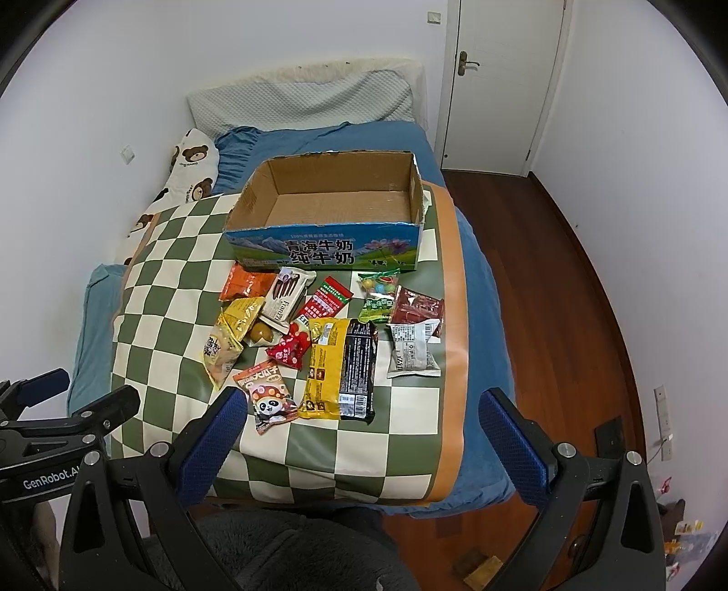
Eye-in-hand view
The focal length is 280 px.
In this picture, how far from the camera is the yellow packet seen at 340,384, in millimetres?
388 mm
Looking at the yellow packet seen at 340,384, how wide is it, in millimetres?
94 mm
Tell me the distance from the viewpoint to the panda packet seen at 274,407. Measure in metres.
0.385 m
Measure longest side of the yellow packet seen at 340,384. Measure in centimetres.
15.3 cm
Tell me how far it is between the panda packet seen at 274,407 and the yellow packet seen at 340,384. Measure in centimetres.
10.8 cm
